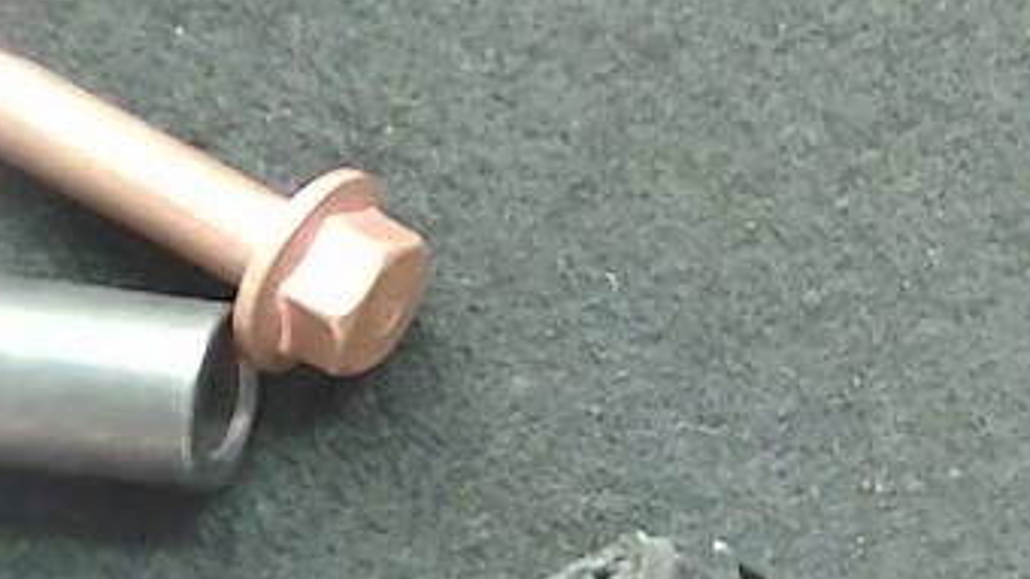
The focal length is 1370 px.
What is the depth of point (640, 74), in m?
0.161
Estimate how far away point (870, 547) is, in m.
0.153
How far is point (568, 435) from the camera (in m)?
0.155
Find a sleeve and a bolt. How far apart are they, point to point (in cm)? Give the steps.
Sleeve: at (28, 371), depth: about 13.8 cm
Bolt: at (92, 162), depth: about 14.6 cm
Difference in the image plane: about 2.2 cm
Depth difference = 14.6 - 13.8 = 0.8 cm
Straight-line distance = sqrt(difference in the image plane^2 + depth difference^2) = sqrt(2.2^2 + 0.8^2) = 2.3 cm
